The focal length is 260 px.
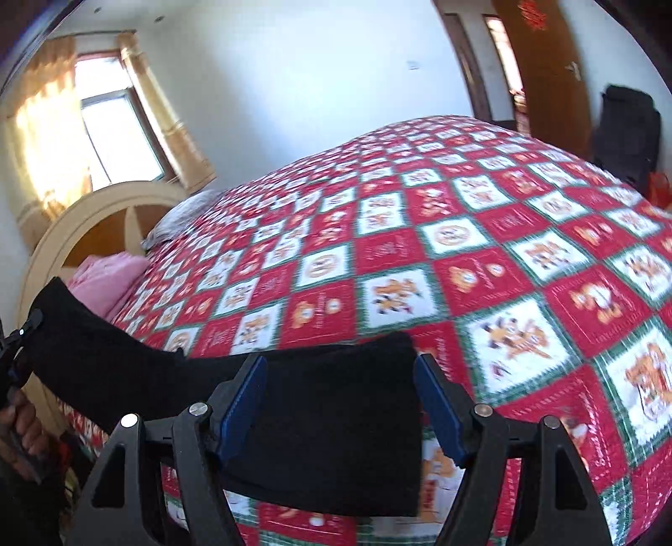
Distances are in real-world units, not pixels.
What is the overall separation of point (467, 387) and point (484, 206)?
1.004ft

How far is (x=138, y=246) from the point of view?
1.190 m

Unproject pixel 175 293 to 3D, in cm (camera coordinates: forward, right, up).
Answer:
(55.7, -41.1, -1.1)

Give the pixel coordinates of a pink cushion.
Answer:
[105, 277]

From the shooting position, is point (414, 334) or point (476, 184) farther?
point (476, 184)

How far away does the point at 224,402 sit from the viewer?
0.077 m

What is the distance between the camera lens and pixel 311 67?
5.294 ft

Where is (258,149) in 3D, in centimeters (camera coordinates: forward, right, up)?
(212.7, -76.5, 133.2)

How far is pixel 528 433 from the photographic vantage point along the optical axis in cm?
5.5

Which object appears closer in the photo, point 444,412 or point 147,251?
point 444,412

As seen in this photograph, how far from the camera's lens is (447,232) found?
1.098 ft

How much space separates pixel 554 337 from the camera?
154 mm

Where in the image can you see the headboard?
(84, 227)

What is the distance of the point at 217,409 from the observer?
73mm

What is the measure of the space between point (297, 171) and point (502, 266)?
1.026 m

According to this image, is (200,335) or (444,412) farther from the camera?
(200,335)

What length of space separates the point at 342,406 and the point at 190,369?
0.223m

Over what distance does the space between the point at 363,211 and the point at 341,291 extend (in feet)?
0.724

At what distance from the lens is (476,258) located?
10.80 inches
